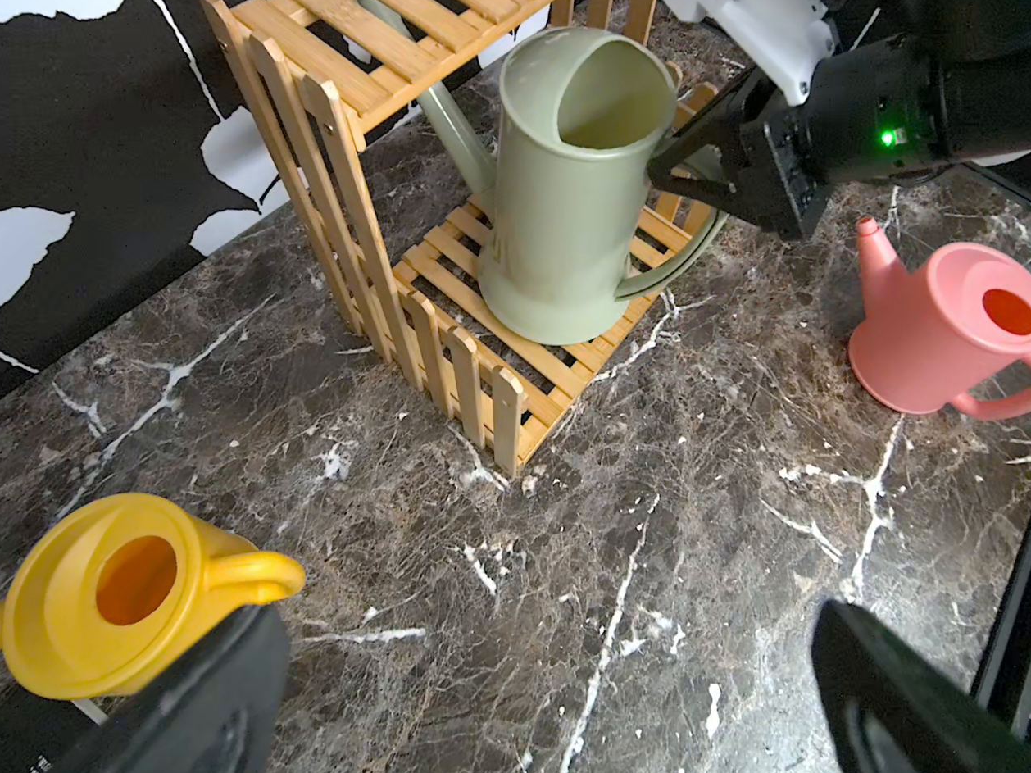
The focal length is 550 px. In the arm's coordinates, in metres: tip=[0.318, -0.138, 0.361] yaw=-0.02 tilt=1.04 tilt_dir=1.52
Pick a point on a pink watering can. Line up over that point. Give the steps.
Pink watering can: pixel (947, 333)
Where the gripper would land: (525, 678)
Offset right in the image ≈ 0.318 m
Offset up in the image ≈ 0.204 m
Image right, in the arm's axes = (cos(yaw), sin(yaw)) = (cos(-0.02), sin(-0.02)) = (1.000, -0.020)
Image up, in the arm's axes = (-sin(yaw), cos(yaw)) = (0.020, 1.000)
Move = offset right × image right + offset up × image up = 0.318 × (1.000, -0.020) + 0.204 × (0.020, 1.000) = (0.322, 0.198) m
New position = tip + move = (0.318, -0.138) + (0.322, 0.198) = (0.640, 0.060) m
Length of the move = √(0.322² + 0.198²) = 0.378 m
Lined up to begin with (within 0.02 m)? 0.378 ≥ 0.02, so no
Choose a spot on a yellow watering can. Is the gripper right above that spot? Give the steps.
Yellow watering can: pixel (114, 597)
Where the gripper would land: (525, 678)
Offset right in the image ≈ -0.225 m
Offset up in the image ≈ 0.033 m
Image right, in the arm's axes = (cos(yaw), sin(yaw)) = (cos(-0.02), sin(-0.02)) = (1.000, -0.020)
Image up, in the arm's axes = (-sin(yaw), cos(yaw)) = (0.020, 1.000)
Move = offset right × image right + offset up × image up = -0.225 × (1.000, -0.020) + 0.033 × (0.020, 1.000) = (-0.224, 0.038) m
New position = tip + move = (0.318, -0.138) + (-0.224, 0.038) = (0.094, -0.100) m
Length of the move = √((-0.224)² + 0.038²) = 0.227 m
Lined up (within 0.02 m)? 0.227 ≥ 0.02, so no
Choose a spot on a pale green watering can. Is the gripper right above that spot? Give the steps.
Pale green watering can: pixel (565, 222)
Where the gripper would land: (525, 678)
Offset right in the image ≈ 0.021 m
Offset up in the image ≈ 0.236 m
Image right, in the arm's axes = (cos(yaw), sin(yaw)) = (cos(-0.02), sin(-0.02)) = (1.000, -0.020)
Image up, in the arm's axes = (-sin(yaw), cos(yaw)) = (0.020, 1.000)
Move = offset right × image right + offset up × image up = 0.021 × (1.000, -0.020) + 0.236 × (0.020, 1.000) = (0.026, 0.236) m
New position = tip + move = (0.318, -0.138) + (0.026, 0.236) = (0.344, 0.098) m
Length of the move = √(0.026² + 0.236²) = 0.237 m
Lined up (within 0.02 m)? 0.237 ≥ 0.02, so no
